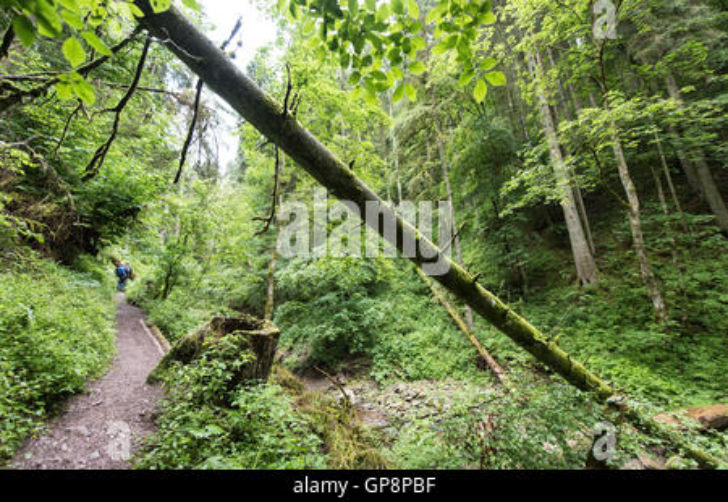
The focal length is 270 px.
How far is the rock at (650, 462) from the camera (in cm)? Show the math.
Opposite edges: (638, 459), (665, 463)
True size ≈ 32.1 cm
Size in the image = √((665 - 638)² + (463 - 459)²) = 27 px
Distance = focal length · true size / size in the image = 270 · 32.1 / 27 = 321.0 cm
